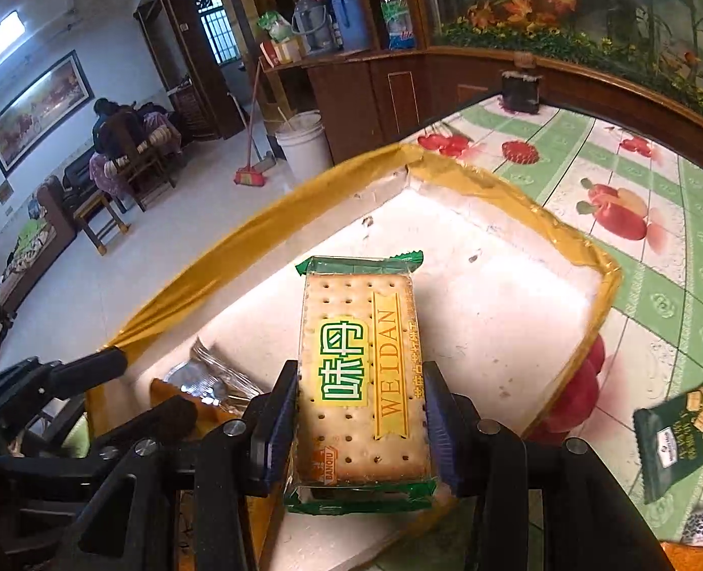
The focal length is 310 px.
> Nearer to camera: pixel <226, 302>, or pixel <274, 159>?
Pixel <226, 302>.
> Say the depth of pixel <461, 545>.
Around 9.5 centimetres.
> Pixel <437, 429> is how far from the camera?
Around 8.7 centimetres.
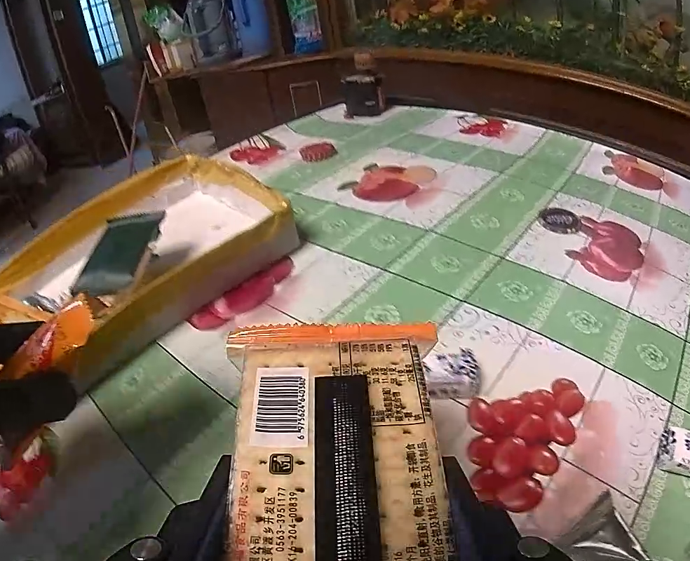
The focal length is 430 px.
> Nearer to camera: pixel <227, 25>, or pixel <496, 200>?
Pixel <496, 200>.
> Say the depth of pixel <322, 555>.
Around 7.7 centimetres.
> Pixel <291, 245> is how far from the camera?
Around 32.1 centimetres.
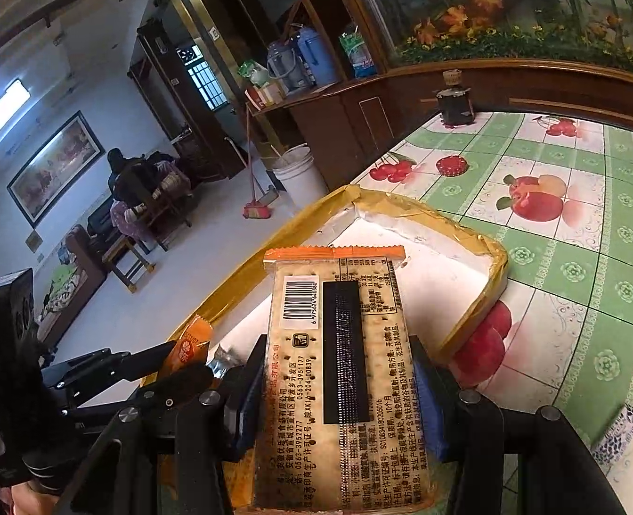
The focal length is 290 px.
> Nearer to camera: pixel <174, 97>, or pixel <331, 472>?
Pixel <331, 472>.
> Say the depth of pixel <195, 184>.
Around 397.4 centimetres.
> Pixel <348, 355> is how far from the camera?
Around 9.8 centimetres.
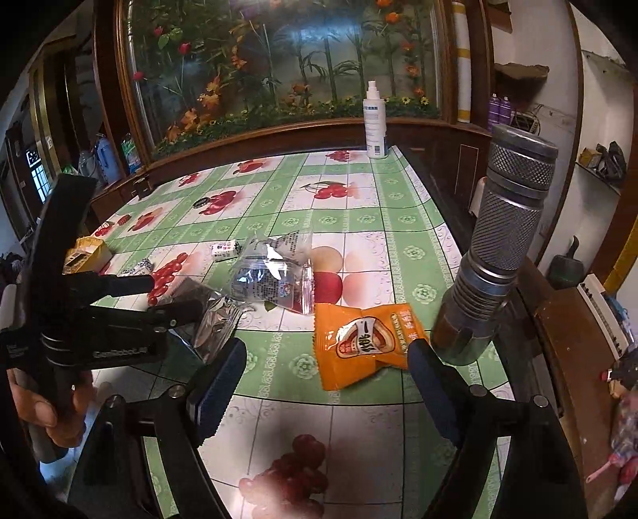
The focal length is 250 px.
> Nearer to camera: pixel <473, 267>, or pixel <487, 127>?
Pixel <473, 267>.
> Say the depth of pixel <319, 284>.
Around 23.0 centimetres.
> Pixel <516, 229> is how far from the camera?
Around 8.7 centimetres.
